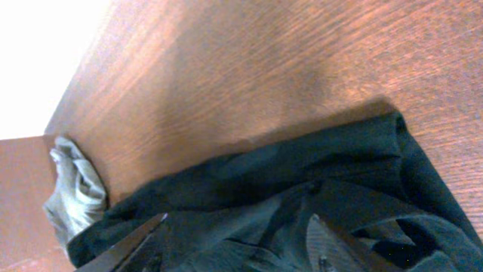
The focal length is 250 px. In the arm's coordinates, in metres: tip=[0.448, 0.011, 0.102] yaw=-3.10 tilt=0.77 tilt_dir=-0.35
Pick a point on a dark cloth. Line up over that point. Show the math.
Dark cloth: pixel (351, 174)
Going straight down, the gripper lands at: (336, 168)
Gap right in the image ≈ 0.010 m
Gap up in the image ≈ -0.001 m
Image right, in the arm's axes = (cos(yaw), sin(yaw)) = (cos(-3.10), sin(-3.10)) = (-0.999, -0.042)
Image up, in the arm's axes = (-sin(yaw), cos(yaw)) = (0.042, -0.999)
Move = gap right × image right + gap up × image up = 0.010 × (-0.999, -0.042) + (-0.001) × (0.042, -0.999) = (-0.010, 0.001) m
New position = tip + move = (0.448, 0.011) + (-0.010, 0.001) = (0.438, 0.012) m
Distance to move = √((-0.010)² + 0.001²) = 0.010 m
Lined up before the move (within 0.02 m)? 0.010 < 0.02, so yes
